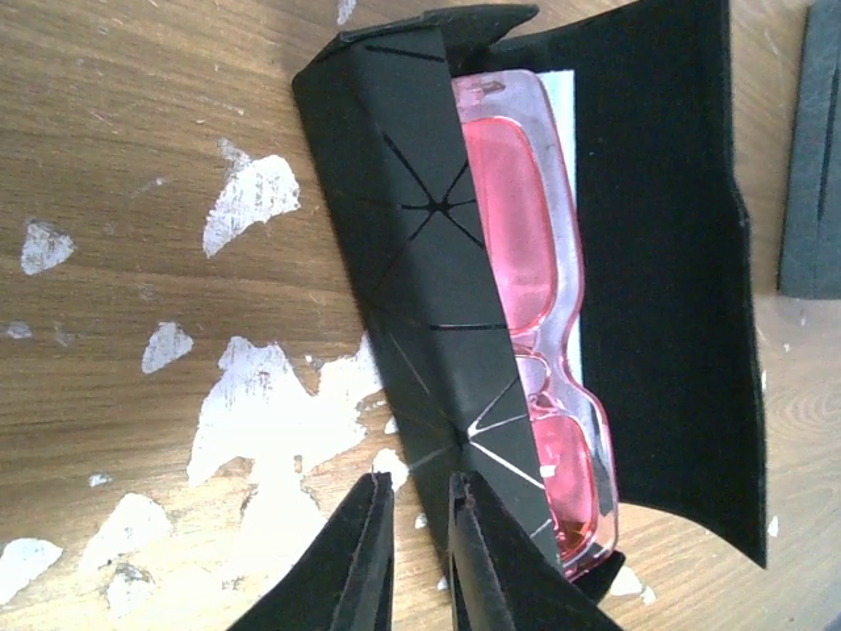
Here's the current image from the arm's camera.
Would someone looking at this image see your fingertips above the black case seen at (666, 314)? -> no
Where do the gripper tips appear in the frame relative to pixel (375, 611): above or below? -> above
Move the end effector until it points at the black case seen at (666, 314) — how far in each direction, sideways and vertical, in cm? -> 6.8cm right and 1.2cm up
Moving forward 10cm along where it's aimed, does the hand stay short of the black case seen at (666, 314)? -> no
